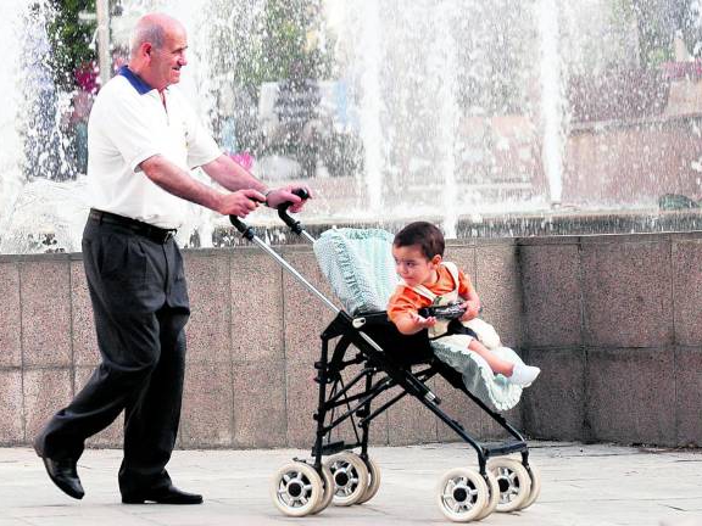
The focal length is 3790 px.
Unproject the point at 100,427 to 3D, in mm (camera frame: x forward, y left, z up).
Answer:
(13514, 893, -589)

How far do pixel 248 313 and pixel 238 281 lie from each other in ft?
0.50

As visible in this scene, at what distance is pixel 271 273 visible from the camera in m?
17.3

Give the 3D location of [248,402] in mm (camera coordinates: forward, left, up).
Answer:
(17343, 471, -638)

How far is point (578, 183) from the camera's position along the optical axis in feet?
155

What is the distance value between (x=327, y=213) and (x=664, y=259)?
22953 mm

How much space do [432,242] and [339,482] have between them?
1.18 meters

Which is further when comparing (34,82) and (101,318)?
(34,82)

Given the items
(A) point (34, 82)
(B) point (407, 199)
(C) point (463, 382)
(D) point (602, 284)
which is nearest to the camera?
(C) point (463, 382)

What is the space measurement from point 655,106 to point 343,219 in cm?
2565

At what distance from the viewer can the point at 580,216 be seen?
29159mm

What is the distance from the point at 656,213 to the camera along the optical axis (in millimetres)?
33347

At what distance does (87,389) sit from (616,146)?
36577 mm

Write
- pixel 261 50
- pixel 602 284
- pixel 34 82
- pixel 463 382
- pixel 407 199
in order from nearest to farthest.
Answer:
pixel 463 382, pixel 602 284, pixel 407 199, pixel 34 82, pixel 261 50

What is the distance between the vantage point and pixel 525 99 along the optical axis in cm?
5985

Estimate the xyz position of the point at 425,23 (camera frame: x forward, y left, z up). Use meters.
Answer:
(49.97, -0.99, 3.16)

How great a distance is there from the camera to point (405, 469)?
15946 mm

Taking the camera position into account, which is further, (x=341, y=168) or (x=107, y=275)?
(x=341, y=168)

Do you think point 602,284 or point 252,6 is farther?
point 252,6

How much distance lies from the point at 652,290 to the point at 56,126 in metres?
38.3

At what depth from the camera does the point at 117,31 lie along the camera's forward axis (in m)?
60.3

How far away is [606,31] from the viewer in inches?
2424

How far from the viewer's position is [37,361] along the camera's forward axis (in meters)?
17.6
